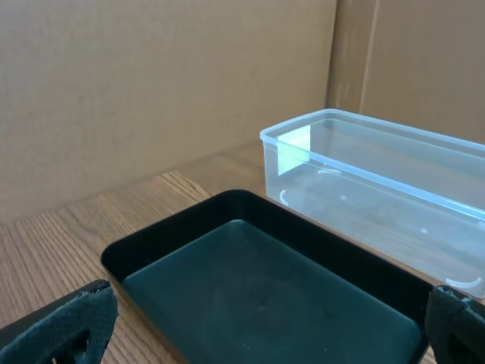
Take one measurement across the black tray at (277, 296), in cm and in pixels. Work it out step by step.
Real span ~ 29.0 cm
Edge pixels: (112, 276), (414, 276)
Span in the image = 414 - 112 = 302 px
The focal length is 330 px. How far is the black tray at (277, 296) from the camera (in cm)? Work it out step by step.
Depth = focal length * real span / span in the image = 330 * 29.0 / 302 = 31.7 cm
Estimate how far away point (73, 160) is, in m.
0.455
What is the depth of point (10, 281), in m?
0.334
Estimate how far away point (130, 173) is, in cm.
52.2
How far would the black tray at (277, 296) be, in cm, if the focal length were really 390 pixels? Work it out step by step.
Depth = focal length * real span / span in the image = 390 * 29.0 / 302 = 37.5 cm
